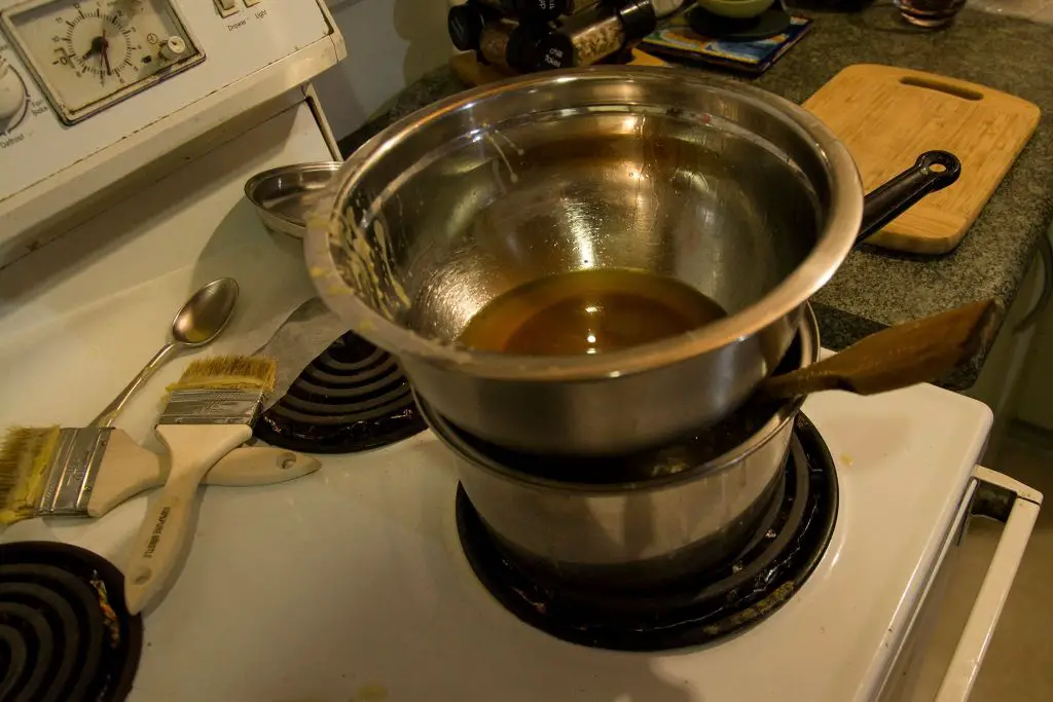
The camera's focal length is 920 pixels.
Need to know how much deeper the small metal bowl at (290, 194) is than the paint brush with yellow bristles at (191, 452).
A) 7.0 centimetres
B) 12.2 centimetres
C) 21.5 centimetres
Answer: B)
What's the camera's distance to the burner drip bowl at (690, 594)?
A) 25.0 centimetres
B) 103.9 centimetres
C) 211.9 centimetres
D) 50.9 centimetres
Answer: D)
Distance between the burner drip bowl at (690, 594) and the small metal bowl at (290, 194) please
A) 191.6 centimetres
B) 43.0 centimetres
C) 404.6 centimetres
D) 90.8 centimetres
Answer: B)
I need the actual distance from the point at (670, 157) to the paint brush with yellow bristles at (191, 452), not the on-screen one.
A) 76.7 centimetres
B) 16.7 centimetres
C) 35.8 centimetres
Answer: C)
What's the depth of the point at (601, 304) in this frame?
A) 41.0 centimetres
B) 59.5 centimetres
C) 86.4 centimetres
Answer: B)
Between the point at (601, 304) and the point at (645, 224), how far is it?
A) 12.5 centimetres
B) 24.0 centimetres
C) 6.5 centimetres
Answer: C)
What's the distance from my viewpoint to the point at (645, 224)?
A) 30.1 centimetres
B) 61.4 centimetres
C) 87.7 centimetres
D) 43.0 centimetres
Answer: B)
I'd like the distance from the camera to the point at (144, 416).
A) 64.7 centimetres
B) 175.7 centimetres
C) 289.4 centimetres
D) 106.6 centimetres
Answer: A)
